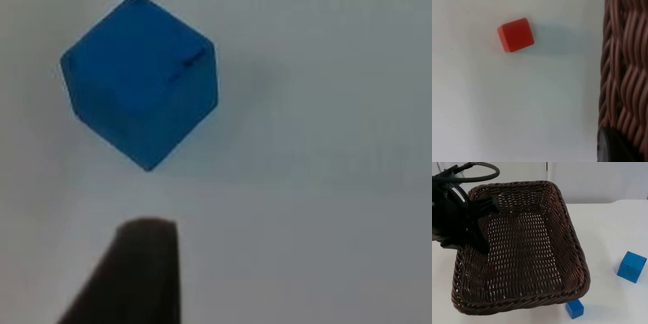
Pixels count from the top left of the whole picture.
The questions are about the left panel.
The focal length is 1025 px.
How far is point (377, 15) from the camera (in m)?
0.522
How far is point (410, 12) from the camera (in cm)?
52.2
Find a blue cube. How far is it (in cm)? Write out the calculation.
Position in the image: (142, 78)
Edges: (92, 28), (193, 128)
Size in the image = sqrt((193 - 92)^2 + (128 - 28)^2) = 142 px
True size ≈ 6.6 cm
Distance = focal length * true size / size in the image = 1025 * 6.6 / 142 = 47.6 cm
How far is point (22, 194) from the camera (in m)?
0.466
